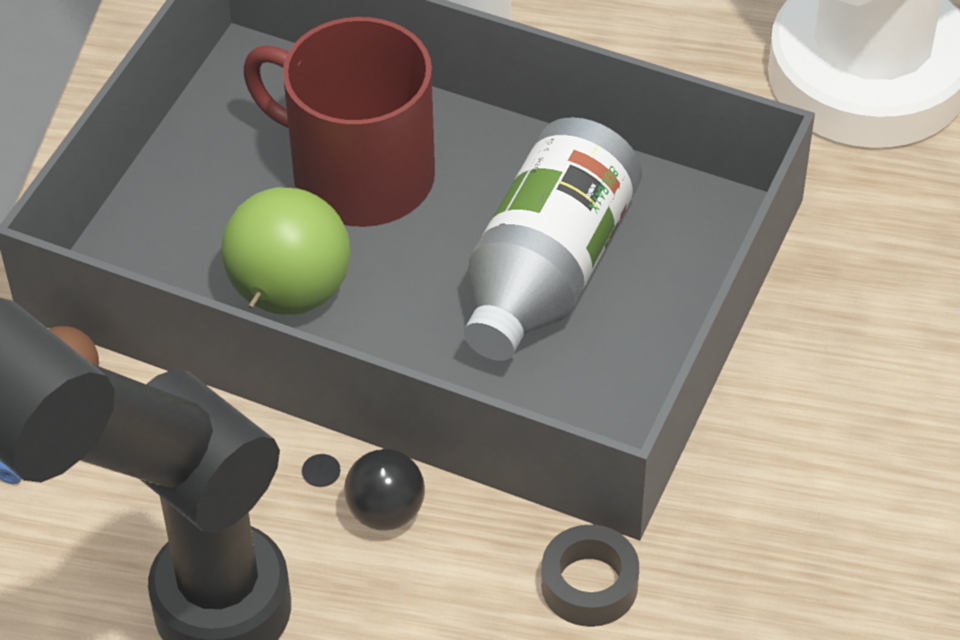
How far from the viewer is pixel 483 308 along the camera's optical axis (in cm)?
132.9

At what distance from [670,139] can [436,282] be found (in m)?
0.17

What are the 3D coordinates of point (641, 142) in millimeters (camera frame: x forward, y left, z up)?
(1452, -96, 105)

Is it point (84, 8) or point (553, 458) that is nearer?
point (553, 458)

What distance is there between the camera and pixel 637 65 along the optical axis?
1.40 meters

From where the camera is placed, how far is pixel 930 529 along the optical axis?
1294 millimetres

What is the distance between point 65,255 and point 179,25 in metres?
0.20

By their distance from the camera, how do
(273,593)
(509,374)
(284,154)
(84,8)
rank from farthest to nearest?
(84,8)
(284,154)
(509,374)
(273,593)

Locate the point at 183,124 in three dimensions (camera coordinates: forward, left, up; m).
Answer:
(1.477, 0.179, 0.118)

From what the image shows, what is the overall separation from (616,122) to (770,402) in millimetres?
207

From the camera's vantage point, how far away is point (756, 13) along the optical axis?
5.036 ft

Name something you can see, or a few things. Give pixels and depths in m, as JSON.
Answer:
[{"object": "ball", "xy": [384, 489], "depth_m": 1.266}, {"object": "coin", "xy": [321, 470], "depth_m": 1.319}]

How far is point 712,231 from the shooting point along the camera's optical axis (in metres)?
1.42

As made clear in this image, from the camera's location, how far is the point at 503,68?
145.5cm

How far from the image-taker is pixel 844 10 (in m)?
1.42

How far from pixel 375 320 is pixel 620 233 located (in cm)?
15.4

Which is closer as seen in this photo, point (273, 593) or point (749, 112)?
point (273, 593)

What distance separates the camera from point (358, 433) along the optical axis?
4.359 ft
